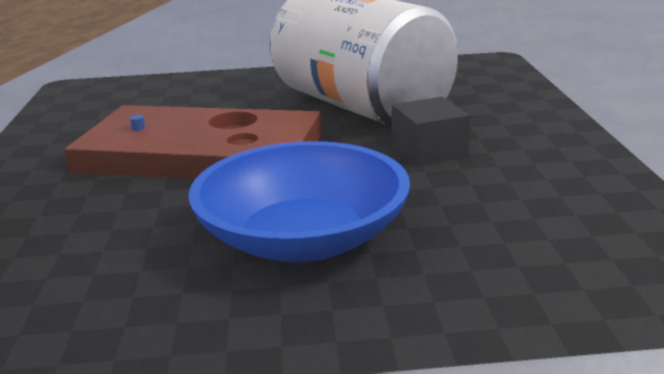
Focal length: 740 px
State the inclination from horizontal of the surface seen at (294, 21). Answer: 54°
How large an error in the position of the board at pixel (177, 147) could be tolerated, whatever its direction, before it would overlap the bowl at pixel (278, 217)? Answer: 0.4 in
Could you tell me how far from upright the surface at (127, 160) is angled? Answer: 0°
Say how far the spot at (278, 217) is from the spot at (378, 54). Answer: 4.9 in
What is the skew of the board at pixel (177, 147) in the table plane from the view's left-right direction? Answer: 12°
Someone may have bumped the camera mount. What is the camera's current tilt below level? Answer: 26°
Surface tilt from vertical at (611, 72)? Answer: 90°
